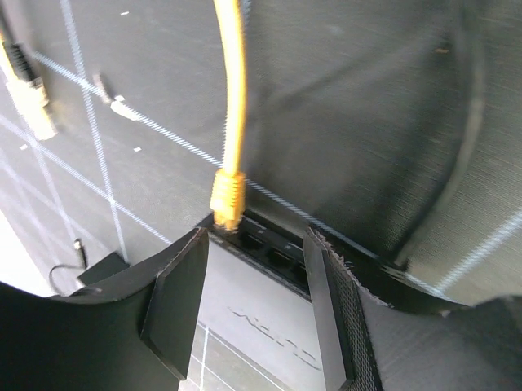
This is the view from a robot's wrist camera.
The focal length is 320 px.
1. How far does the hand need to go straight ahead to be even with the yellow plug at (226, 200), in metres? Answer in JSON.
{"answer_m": 0.007}
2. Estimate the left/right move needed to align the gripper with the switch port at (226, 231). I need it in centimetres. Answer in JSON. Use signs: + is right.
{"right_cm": -1.5}
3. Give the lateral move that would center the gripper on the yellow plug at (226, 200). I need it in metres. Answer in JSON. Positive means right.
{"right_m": -0.013}
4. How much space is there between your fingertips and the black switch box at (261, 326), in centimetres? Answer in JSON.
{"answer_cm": 6.0}
